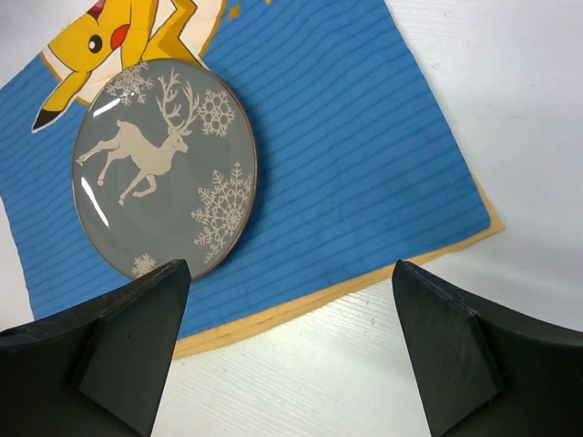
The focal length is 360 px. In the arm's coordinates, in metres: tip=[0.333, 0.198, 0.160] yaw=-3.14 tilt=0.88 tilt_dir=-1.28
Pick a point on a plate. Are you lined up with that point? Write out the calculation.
Plate: at (165, 177)
Spot straight below the gripper: (353, 239)
Error right in the image ≈ -0.182 m
Error up in the image ≈ 0.056 m
Image right, in the arm's axes = (cos(yaw), sin(yaw)) = (cos(-3.14), sin(-3.14)) = (-1.000, -0.002)
Image up, in the arm's axes = (-sin(yaw), cos(yaw)) = (0.002, -1.000)
Move = error right · image right + error up · image up = -0.182 · (-1.000, -0.002) + 0.056 · (0.002, -1.000) = (0.182, -0.056) m
New position = tip + move = (0.333, 0.198) + (0.182, -0.056) = (0.515, 0.142) m
Distance to move = √(0.182² + (-0.056)²) = 0.190 m
Lined up (within 0.02 m)? 0.190 ≥ 0.02, so no
